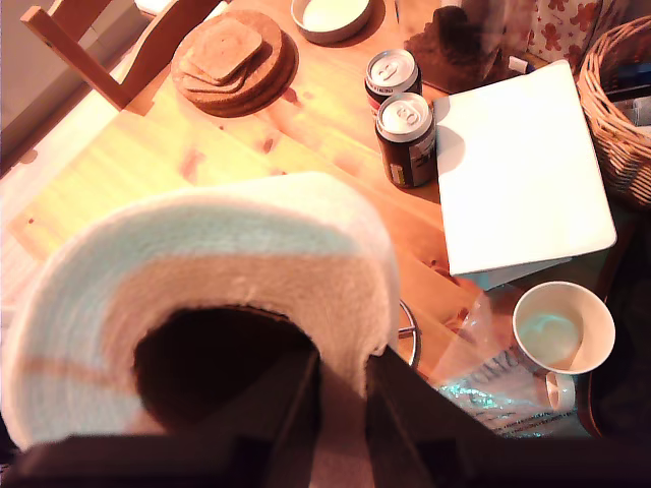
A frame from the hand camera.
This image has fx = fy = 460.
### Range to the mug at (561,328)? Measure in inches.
18.0 inches.

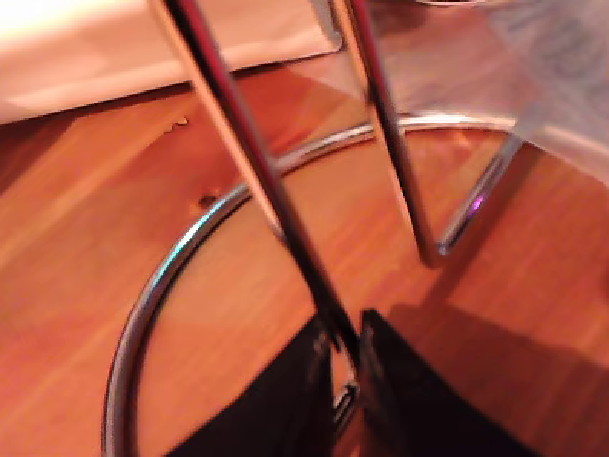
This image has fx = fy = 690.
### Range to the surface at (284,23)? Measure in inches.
8.1 inches.

